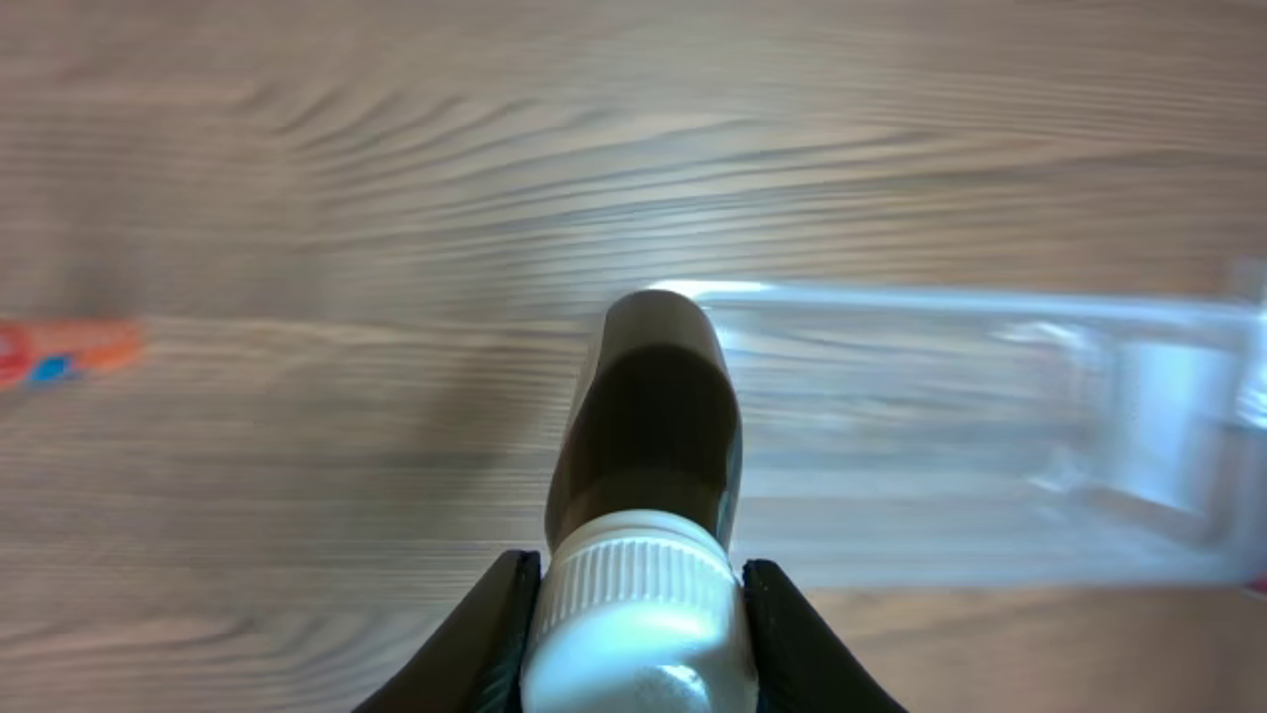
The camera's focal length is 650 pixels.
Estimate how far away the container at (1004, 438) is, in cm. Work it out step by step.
Real span ~ 18.6 cm
Edges: (959, 292), (961, 585)
Span in pixels = sqrt((961 - 959)**2 + (585 - 292)**2) = 293 px
Depth = focal length * real span / span in pixels = 650 * 18.6 / 293 = 41.3 cm
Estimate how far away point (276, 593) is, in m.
0.347
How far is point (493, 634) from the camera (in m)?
0.071
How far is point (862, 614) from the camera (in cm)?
39.9
